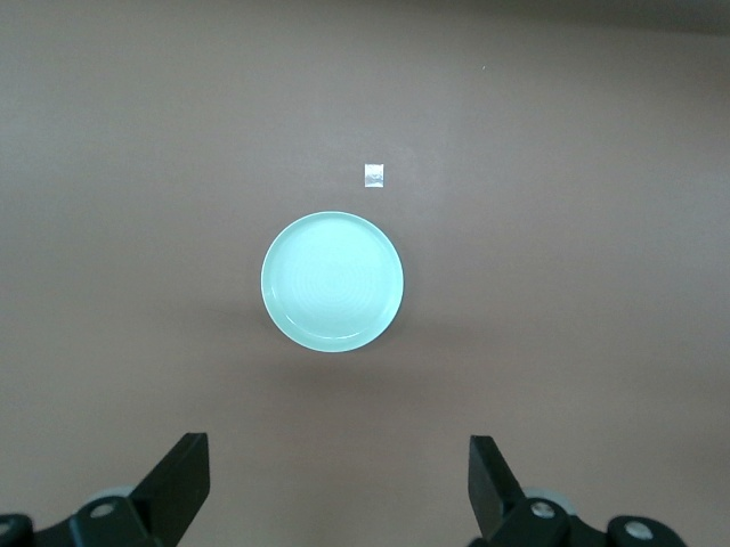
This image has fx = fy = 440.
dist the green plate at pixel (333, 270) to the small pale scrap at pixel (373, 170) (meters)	0.141
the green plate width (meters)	0.184
